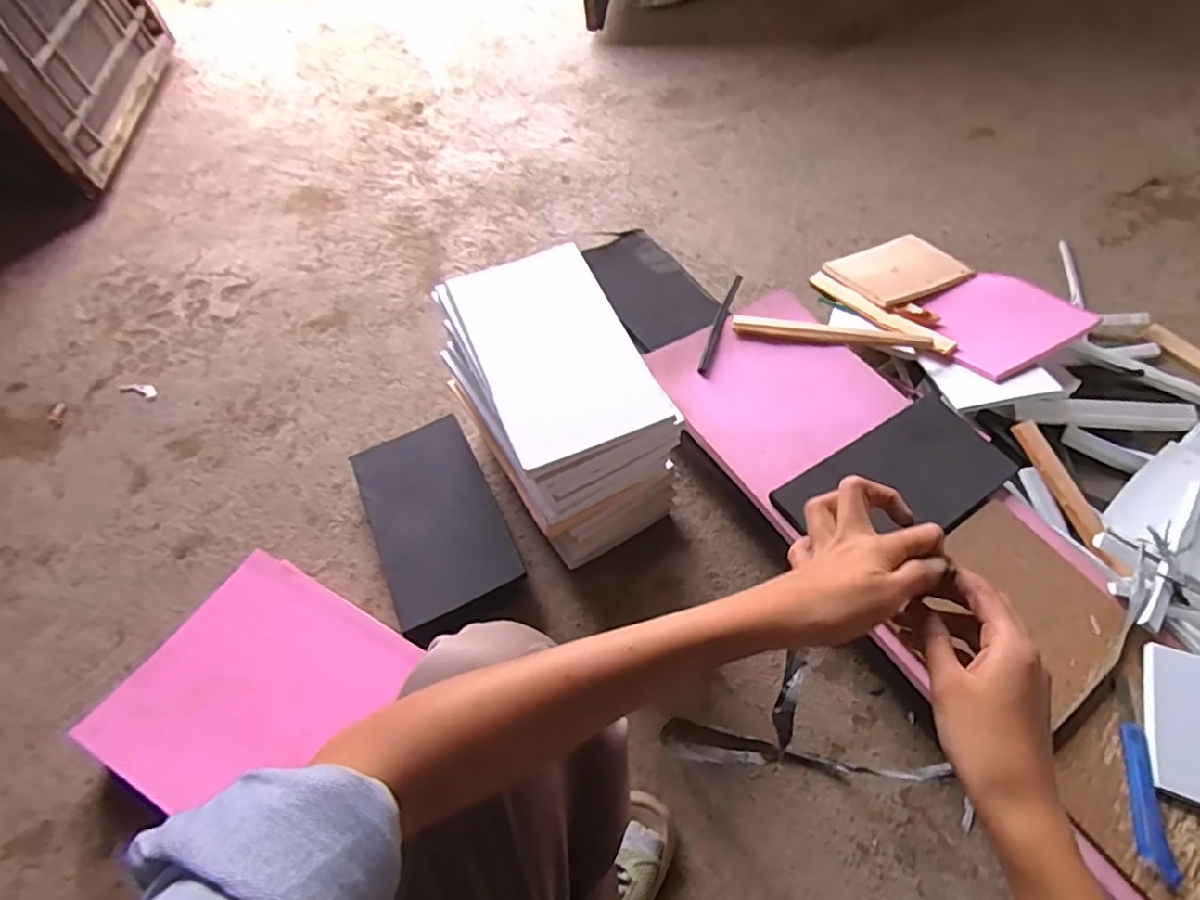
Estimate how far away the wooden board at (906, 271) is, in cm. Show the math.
Opposite edges: (821, 269), (973, 275)
True size ≈ 25.1 cm
Size in pixels = √((973 - 821)² + (275 - 269)²) = 152 px
Focal length ≈ 620 px
Depth = focal length · true size / size in pixels = 620 · 25.1 / 152 = 102.4 cm
